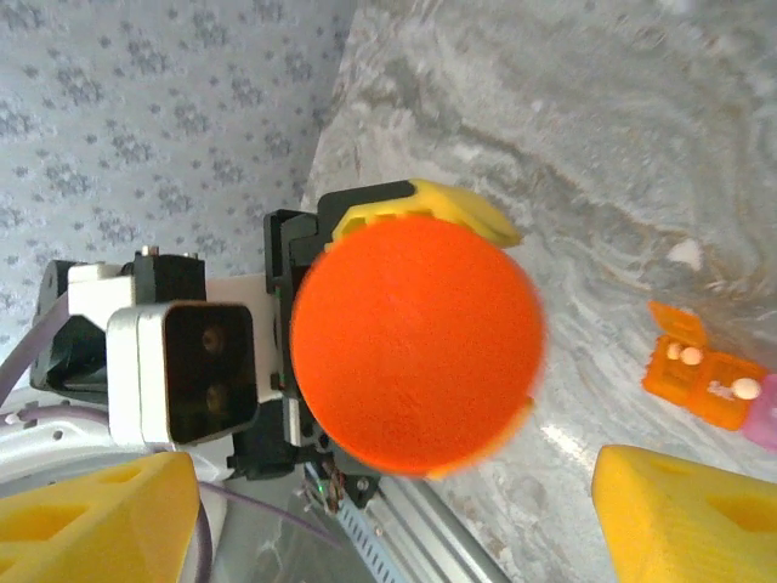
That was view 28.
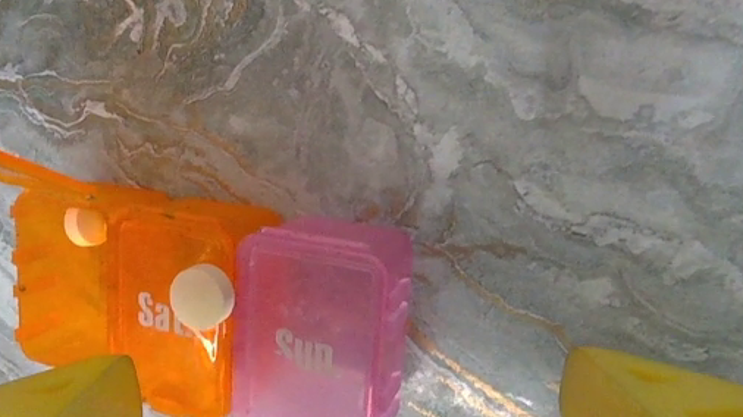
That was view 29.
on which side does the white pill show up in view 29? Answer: left
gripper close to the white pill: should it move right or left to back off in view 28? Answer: left
